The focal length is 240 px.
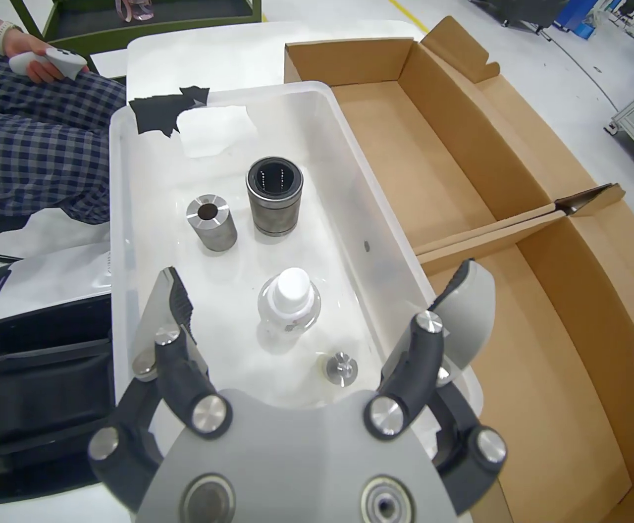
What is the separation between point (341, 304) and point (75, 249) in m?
0.574

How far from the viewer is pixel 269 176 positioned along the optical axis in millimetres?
230

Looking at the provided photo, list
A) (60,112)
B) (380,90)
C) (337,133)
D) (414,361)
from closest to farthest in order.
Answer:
1. (414,361)
2. (337,133)
3. (380,90)
4. (60,112)

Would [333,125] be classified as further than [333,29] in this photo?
No

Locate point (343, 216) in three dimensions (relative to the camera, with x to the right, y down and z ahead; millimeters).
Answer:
(37, -36, 248)

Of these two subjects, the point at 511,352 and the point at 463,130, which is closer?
the point at 511,352

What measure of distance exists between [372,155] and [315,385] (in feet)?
0.949

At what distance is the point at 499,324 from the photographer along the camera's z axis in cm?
24.6

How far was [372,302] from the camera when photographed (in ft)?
0.765

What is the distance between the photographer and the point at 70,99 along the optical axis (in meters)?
0.419

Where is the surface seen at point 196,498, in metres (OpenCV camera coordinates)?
(-0.022, 0.049, 0.043)

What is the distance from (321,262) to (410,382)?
19.2 centimetres

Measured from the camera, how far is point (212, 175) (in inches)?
11.19

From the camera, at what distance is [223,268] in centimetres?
24.5

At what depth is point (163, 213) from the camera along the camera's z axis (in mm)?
261

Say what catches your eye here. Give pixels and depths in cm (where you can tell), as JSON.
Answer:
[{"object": "small white-capped bottle", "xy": [290, 303], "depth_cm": 11.3}, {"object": "grey metal cylinder", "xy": [210, 223], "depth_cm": 21.2}, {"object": "dark linear bearing", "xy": [273, 195], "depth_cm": 20.5}, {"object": "small metal fitting", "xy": [340, 366], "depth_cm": 21.9}, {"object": "clear plastic bin", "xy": [117, 208]}]

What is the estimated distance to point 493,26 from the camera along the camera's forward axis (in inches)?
83.12

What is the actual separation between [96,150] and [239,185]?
32.5cm
